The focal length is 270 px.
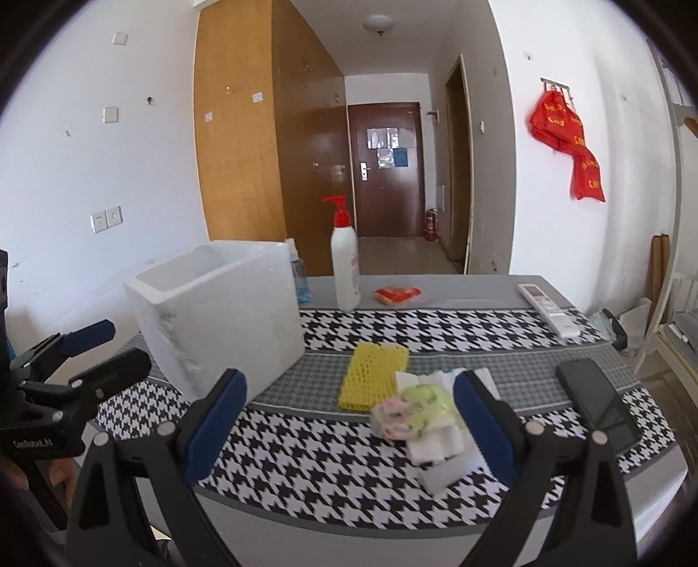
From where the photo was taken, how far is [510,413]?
71 mm

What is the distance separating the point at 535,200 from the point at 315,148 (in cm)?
169.8

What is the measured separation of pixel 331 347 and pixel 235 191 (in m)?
1.441

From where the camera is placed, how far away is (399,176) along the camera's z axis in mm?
3549

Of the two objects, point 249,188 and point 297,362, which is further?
point 249,188

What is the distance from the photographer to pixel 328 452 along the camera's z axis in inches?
9.05

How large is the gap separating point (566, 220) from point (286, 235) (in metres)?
1.657

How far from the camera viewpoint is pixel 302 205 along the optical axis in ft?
5.777

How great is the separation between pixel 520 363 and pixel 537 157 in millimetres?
1283

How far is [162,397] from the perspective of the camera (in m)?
0.293

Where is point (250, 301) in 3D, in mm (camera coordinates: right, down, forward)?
(-106, 4, 275)

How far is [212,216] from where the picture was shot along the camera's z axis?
153.8 centimetres

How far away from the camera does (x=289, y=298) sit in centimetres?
32.8

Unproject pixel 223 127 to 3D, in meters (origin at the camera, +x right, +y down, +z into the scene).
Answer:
(-0.771, -1.036, 1.259)

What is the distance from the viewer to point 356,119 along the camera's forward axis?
10.660 feet

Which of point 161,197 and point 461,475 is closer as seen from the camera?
point 461,475

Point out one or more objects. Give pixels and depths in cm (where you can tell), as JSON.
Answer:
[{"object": "yellow foam net", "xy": [371, 377]}, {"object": "houndstooth cloth", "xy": [331, 462], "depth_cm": 22.0}, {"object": "black phone", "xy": [599, 403]}]

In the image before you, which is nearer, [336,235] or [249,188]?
[336,235]
